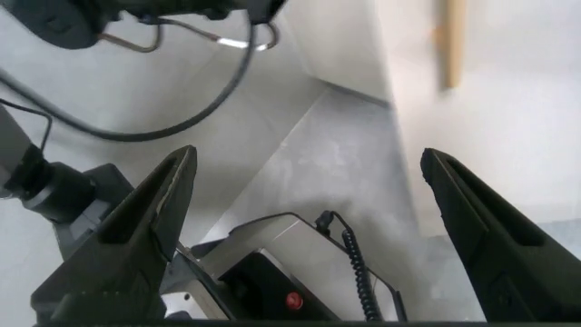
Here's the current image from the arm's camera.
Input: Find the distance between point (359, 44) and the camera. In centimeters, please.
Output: 66.5 centimeters or so.
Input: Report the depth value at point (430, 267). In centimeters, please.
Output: 65.6 centimeters, roughly.
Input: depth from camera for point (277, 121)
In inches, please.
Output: Around 38.2 inches.
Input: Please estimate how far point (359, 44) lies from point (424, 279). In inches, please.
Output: Straight line: 21.3 inches.
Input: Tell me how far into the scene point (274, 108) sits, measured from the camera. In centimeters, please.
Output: It's 93.8 centimeters away.
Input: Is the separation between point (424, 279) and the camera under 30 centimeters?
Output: No
